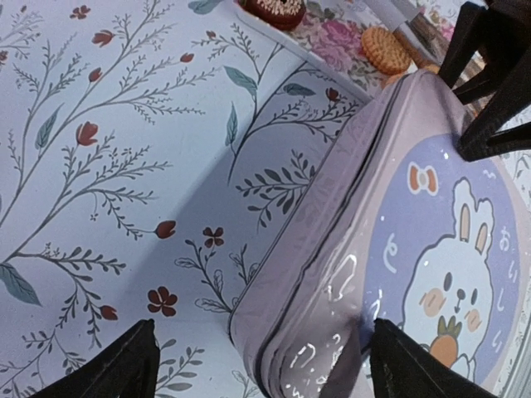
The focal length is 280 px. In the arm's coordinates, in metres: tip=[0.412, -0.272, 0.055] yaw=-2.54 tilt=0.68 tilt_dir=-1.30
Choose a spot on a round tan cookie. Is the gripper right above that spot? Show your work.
Round tan cookie: pixel (386, 54)
Where the gripper would land: (263, 338)
Error right in the image ≈ 0.115 m
Error up in the image ≈ 0.183 m
Image right, in the arm's axes = (cos(yaw), sin(yaw)) = (cos(-2.54), sin(-2.54)) = (-0.824, -0.566)
Image up, in the arm's axes = (-sin(yaw), cos(yaw)) = (0.566, -0.824)
Move = error right × image right + error up × image up = 0.115 × (-0.824, -0.566) + 0.183 × (0.566, -0.824) = (0.009, -0.216) m
Target = tip + move = (0.412, -0.272) + (0.009, -0.216) = (0.421, -0.488) m
Distance to move = √(0.009² + (-0.216)²) = 0.216 m
Lined up (within 0.02 m)? 0.216 ≥ 0.02, so no
